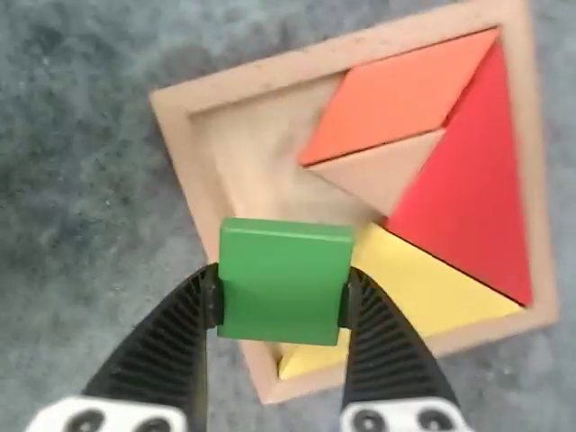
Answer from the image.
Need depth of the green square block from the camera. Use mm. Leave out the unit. 118
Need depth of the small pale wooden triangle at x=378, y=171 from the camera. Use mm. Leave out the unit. 139
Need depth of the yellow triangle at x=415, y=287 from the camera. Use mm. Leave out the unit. 154
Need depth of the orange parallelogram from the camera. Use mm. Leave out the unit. 132
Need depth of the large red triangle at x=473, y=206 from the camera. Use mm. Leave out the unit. 145
